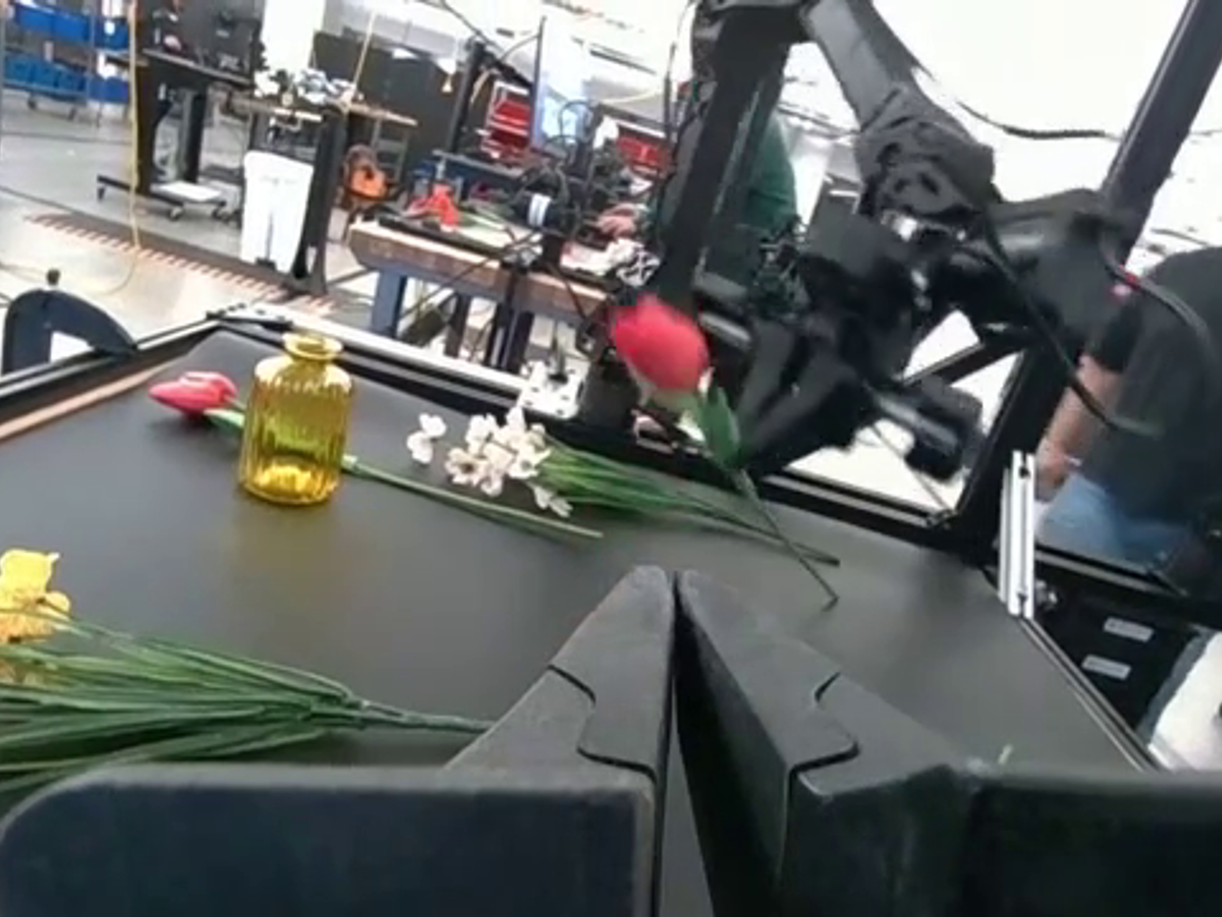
Suppose the fingers open to 24mm. Is the yellow vase too wide to slip between them? (Y/N) Y
What 3D move in camera directions (left/right, up/down, forward/back) takes the red tulip located at column 197, row 393 to the position of the yellow vase located at column 299, row 411? [mm] right by 100mm, down by 18mm, back by 78mm
